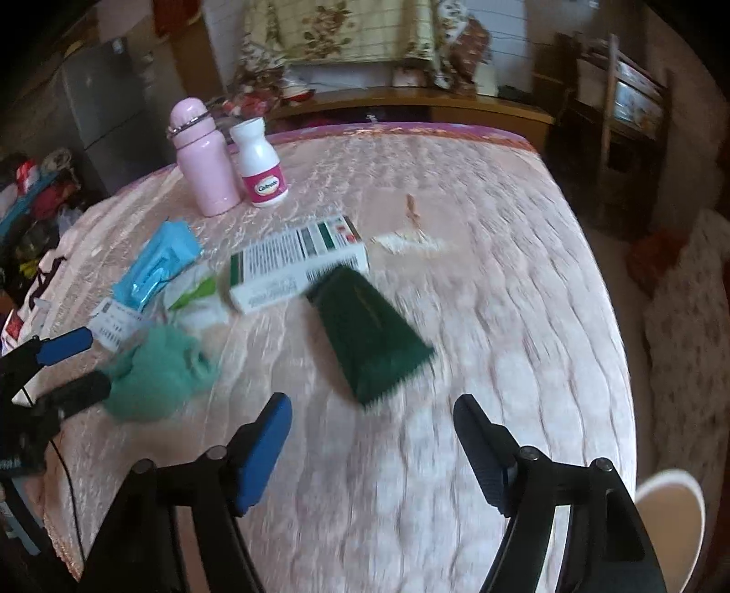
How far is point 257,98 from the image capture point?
0.984 metres

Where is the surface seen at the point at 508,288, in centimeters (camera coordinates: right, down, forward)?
(10.6, -2.5, 19.4)

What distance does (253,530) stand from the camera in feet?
0.374

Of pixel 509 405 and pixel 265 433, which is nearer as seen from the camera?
pixel 265 433

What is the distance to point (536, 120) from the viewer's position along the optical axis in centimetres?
80.1

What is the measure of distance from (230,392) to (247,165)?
24.8cm

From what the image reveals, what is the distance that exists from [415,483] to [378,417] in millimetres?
43

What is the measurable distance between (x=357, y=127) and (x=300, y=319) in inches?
19.01

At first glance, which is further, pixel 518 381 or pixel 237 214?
pixel 237 214

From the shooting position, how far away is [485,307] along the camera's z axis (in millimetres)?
186

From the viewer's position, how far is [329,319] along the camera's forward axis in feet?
0.585

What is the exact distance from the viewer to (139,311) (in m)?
0.213

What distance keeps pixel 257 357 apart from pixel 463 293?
15.3 centimetres

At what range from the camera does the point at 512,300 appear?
0.186 meters

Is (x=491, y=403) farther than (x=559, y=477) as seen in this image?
Yes

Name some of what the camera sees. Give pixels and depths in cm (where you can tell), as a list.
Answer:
- cream bin (669, 520)
- dark green packet (370, 338): 15.7 cm

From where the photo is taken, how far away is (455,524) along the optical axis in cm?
11.0

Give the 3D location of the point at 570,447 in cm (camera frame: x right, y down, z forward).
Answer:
(11.8, 7.4, 12.1)
